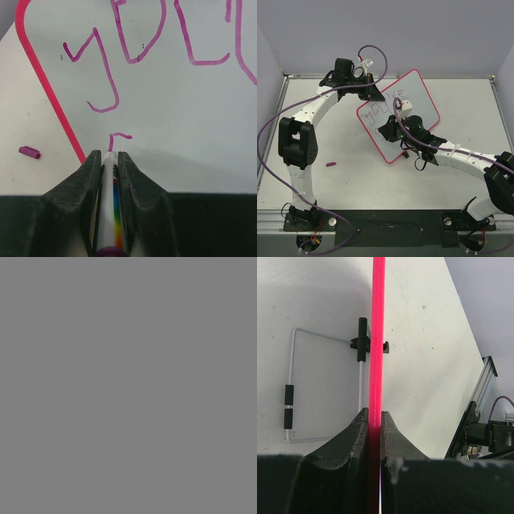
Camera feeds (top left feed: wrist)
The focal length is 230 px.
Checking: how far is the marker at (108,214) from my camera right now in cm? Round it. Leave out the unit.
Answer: 9
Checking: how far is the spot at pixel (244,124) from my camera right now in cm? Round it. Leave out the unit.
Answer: 15
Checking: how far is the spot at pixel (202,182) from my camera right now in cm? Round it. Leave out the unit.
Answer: 17
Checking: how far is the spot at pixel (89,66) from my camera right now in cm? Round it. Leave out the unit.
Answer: 15
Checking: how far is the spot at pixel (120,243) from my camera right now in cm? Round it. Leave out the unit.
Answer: 7
